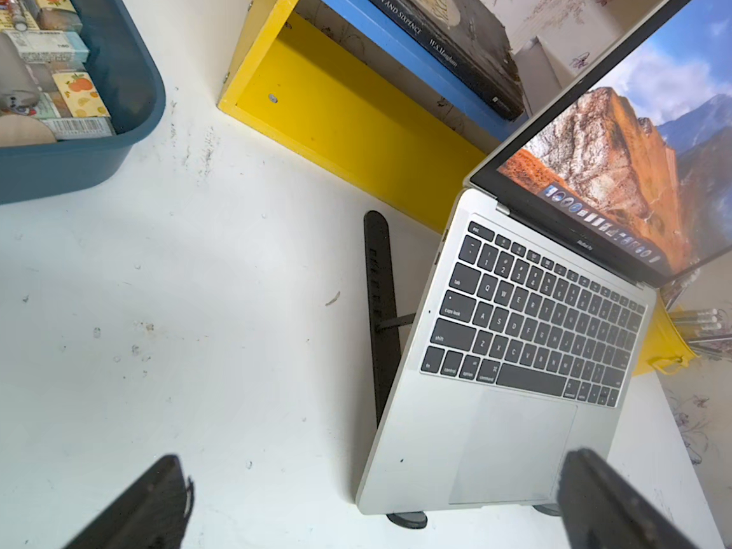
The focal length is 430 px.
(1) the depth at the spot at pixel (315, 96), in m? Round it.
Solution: 0.45
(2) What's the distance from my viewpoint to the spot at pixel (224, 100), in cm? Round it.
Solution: 36
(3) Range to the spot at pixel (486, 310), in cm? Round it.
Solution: 31
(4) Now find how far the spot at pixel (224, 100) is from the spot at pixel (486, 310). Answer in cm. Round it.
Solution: 27
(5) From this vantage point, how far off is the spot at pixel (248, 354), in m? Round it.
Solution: 0.30
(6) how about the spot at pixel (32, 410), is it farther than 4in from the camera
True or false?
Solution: true
